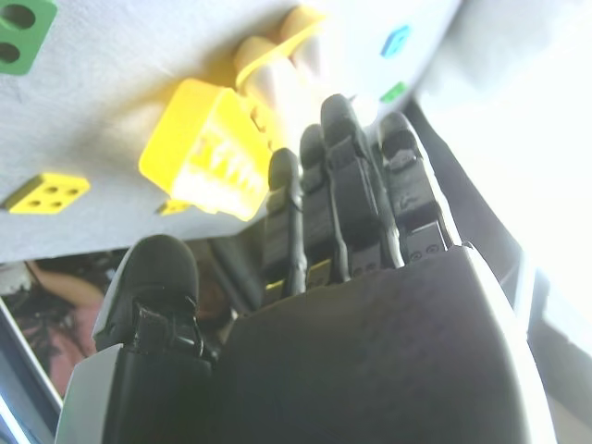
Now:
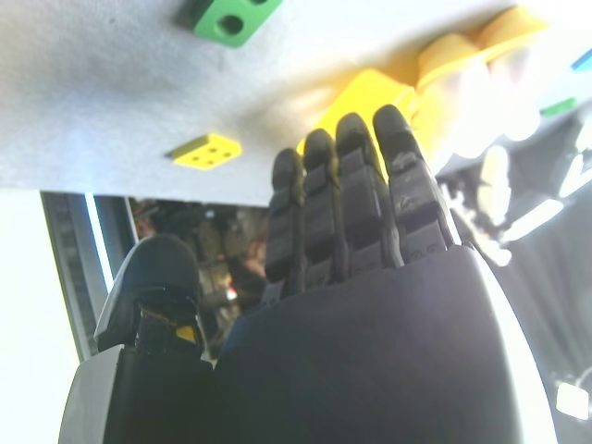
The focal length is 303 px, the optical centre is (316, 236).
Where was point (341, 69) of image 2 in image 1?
[160, 83]
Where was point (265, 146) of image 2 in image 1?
[117, 176]
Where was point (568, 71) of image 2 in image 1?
[379, 58]
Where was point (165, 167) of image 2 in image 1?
[4, 223]
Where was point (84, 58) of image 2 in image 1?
out of view
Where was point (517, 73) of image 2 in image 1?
[315, 60]
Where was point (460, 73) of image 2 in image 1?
[268, 69]
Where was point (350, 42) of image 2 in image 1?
[154, 55]
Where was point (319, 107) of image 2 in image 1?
[157, 124]
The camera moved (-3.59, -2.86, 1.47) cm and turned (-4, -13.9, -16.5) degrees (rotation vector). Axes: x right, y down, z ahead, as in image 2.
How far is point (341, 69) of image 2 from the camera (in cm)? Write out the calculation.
Match in image 1: (160, 83)
Lens distortion: small
With the camera's turn undone = (160, 83) rotated by (4, 13.9, 16.5) degrees = (288, 41)
Shift in x = 288 - 341 = -53 px
Pixels from centre = 288 - 316 = -28 px
Depth = (focal length × move right - pixels from centre × move ahead) / shift = (303 × (-3.59) - (-28) × 1.47) / (-53) = (-1087.77 - (-41.16)) / (-53) = -1046.61 / (-53) = 19.7 cm
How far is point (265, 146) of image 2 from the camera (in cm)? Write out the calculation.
Match in image 1: (117, 176)
Lens distortion: small
With the camera's turn undone = (117, 176) rotated by (4, 13.9, 16.5) degrees = (230, 122)
Shift in x = 230 - 265 = -35 px
Pixels from centre = 230 - 316 = -86 px
Depth = (focal length × move right - pixels from centre × move ahead) / shift = (303 × (-3.59) - (-86) × 1.47) / (-35) = (-1087.77 - (-126.42)) / (-35) = -961.35 / (-35) = 27.5 cm
